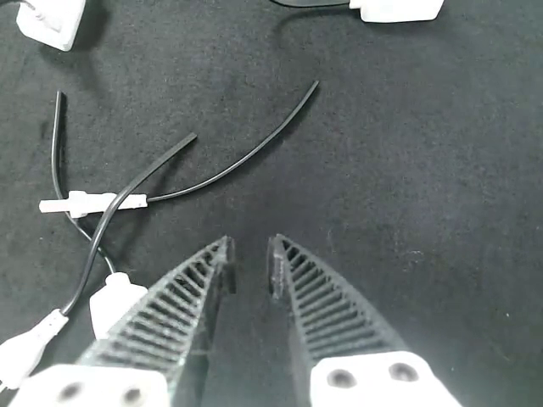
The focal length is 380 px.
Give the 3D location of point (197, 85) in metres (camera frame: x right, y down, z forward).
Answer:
(-0.043, -0.071, 0.243)

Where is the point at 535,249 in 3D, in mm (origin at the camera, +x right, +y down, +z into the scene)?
(143, 27, 205)

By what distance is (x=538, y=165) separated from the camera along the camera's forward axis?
21.9cm

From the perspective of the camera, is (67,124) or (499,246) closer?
(499,246)

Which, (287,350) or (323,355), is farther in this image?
(287,350)

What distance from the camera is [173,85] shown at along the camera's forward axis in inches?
9.57

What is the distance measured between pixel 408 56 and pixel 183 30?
0.146 m

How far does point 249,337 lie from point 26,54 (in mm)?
229

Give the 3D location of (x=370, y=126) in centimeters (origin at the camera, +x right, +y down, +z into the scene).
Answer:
(6.2, -4.3, 23.0)

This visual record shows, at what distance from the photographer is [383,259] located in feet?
0.678

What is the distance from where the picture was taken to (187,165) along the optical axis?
0.745 ft

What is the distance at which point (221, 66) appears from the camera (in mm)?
246

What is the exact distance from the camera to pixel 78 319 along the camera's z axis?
7.99 inches

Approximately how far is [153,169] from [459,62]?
0.646 ft

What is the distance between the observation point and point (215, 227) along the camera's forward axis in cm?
21.5

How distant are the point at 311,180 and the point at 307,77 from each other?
0.068m

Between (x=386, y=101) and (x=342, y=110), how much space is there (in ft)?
0.090

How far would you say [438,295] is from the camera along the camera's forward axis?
20.0 centimetres

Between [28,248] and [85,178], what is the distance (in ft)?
0.161

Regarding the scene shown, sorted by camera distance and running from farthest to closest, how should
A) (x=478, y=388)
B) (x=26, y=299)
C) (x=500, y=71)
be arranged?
1. (x=500, y=71)
2. (x=26, y=299)
3. (x=478, y=388)

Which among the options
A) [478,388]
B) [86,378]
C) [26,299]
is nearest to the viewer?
[86,378]

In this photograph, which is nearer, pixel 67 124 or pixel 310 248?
pixel 310 248

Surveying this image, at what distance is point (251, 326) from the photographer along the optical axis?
7.84 inches
